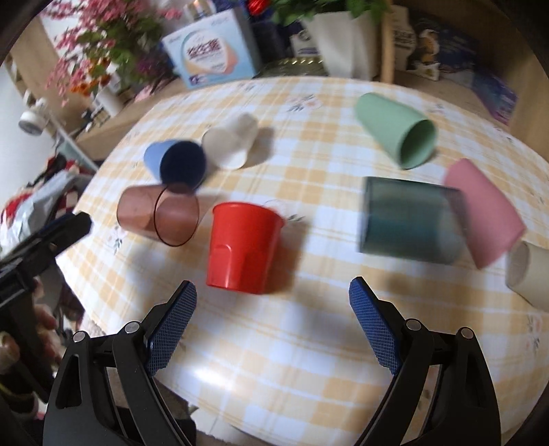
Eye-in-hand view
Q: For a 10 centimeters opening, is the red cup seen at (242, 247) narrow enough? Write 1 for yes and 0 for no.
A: 1
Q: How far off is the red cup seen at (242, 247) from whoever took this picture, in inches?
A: 6.1 inches
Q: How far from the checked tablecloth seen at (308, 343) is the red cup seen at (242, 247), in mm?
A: 98 millimeters
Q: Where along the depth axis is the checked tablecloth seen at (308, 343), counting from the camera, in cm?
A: 15.7 centimeters
